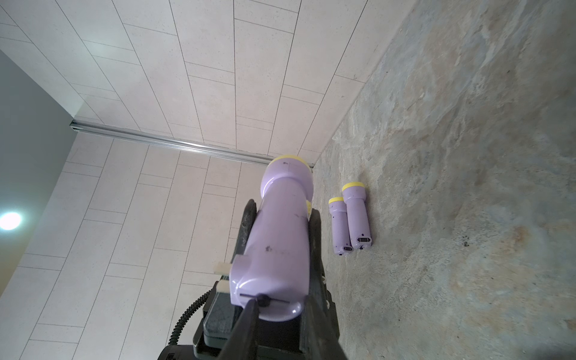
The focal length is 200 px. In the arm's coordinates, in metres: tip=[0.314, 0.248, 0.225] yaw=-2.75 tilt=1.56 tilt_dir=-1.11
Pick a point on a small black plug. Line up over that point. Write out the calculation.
Small black plug: at (263, 299)
Where the gripper would land: (280, 306)
Error right in the picture ≈ 0.001 m
Error up in the picture ≈ 0.002 m
Picture right, in the arm's axes = (cos(yaw), sin(yaw)) = (cos(-2.75), sin(-2.75)) = (-0.924, -0.382)
Picture up, in the arm's axes = (-sin(yaw), cos(yaw)) = (0.382, -0.924)
Move = error right × picture right + error up × picture up = 0.001 × (-0.924, -0.382) + 0.002 × (0.382, -0.924) = (0.000, -0.002) m
Target = tip + move = (0.314, 0.248) + (0.000, -0.002) = (0.314, 0.246) m
Length of the move = √(0.000² + (-0.002)²) = 0.002 m
Already lined up (within 0.02 m)? 0.002 < 0.02, so yes
